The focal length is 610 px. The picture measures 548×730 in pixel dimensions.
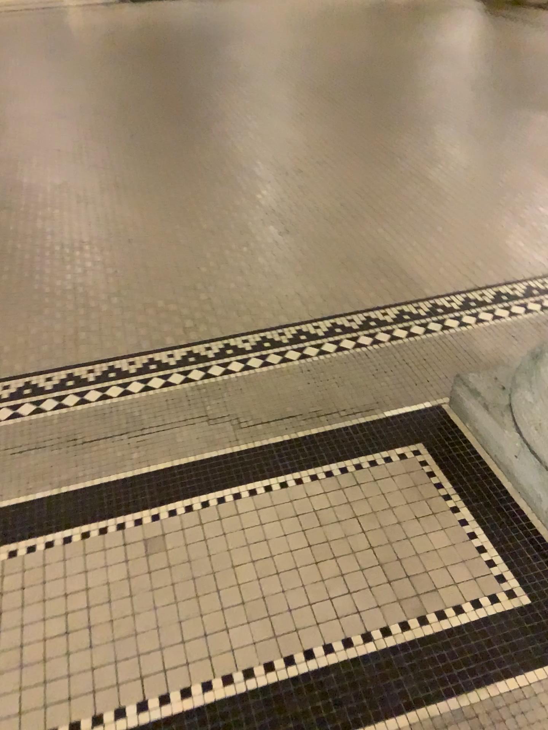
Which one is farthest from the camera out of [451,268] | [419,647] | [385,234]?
[385,234]

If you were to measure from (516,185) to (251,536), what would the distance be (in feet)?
8.02

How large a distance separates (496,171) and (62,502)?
2690 millimetres

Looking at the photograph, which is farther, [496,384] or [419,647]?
[496,384]

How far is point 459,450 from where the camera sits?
5.17 feet

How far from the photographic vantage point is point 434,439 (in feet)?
5.29

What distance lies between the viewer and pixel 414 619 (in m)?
1.21

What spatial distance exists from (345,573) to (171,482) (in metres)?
0.49

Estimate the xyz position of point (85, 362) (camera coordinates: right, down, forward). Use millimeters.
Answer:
(-592, 16, 1919)

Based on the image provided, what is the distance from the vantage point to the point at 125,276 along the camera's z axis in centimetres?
236

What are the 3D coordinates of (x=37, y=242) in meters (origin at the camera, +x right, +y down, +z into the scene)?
(-1.02, -0.50, 2.63)

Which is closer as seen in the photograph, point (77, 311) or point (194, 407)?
point (194, 407)

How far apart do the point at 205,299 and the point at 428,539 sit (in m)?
1.20

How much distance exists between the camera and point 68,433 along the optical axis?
66.2 inches

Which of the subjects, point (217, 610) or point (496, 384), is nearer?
point (217, 610)

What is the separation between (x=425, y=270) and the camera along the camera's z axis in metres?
2.34

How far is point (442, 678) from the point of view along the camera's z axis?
111 centimetres

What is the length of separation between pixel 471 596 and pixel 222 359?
0.99m

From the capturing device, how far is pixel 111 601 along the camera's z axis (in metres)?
1.27

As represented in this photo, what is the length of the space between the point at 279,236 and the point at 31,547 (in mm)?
1620

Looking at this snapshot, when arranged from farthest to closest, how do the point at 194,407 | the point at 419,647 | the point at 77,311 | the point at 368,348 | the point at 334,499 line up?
the point at 77,311, the point at 368,348, the point at 194,407, the point at 334,499, the point at 419,647

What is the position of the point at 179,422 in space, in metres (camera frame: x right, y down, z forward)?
(-0.26, 0.18, 1.70)

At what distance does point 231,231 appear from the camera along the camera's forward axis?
8.60 feet
